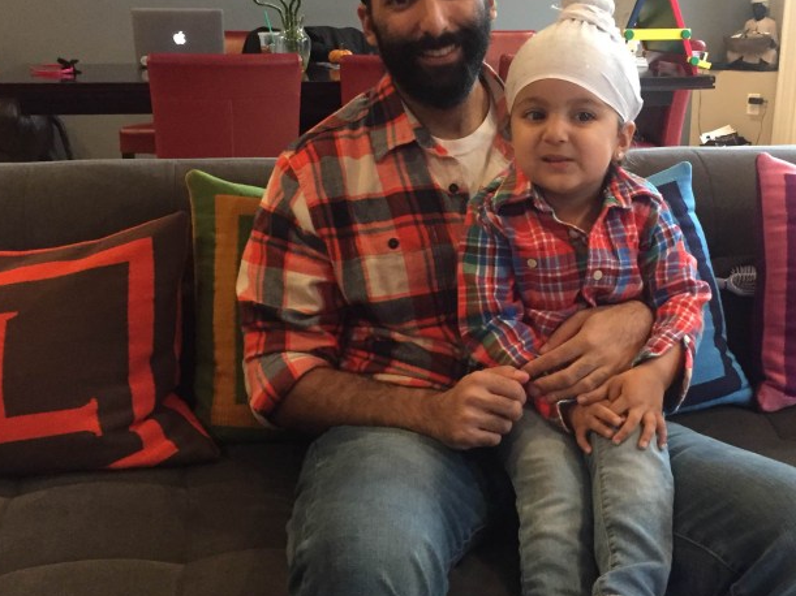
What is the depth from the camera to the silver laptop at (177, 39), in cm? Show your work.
Edges: (133, 39), (223, 30)
True size across the line of sight ≈ 32.8 cm
Size in pixels = √((223 − 133)² + (39 − 30)²) = 90 px
Focal length ≈ 970 px
Depth = focal length × true size ÷ size in pixels = 970 × 32.8 ÷ 90 = 353.5 cm
